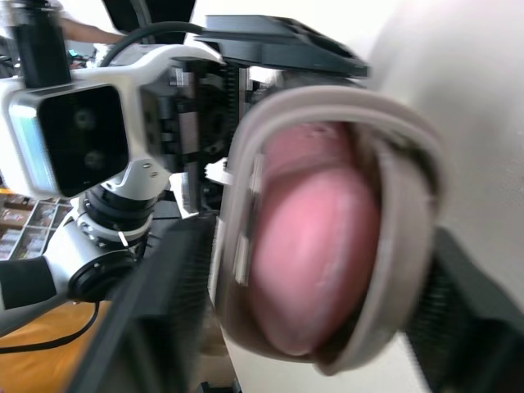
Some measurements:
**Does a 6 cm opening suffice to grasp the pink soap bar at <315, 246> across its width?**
Yes.

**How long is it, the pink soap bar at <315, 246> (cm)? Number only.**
4.9

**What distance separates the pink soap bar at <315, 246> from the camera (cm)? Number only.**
5.9

